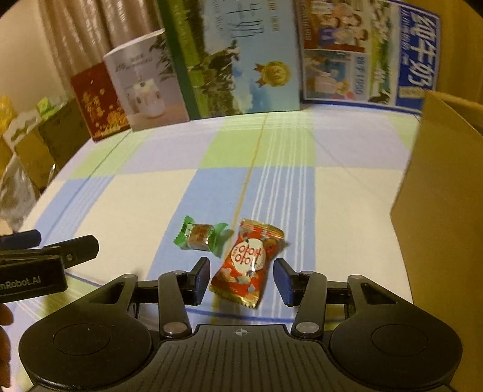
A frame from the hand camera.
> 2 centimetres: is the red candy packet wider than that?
Yes.
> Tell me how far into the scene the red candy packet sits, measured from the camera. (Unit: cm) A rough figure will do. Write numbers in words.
Sixteen centimetres.
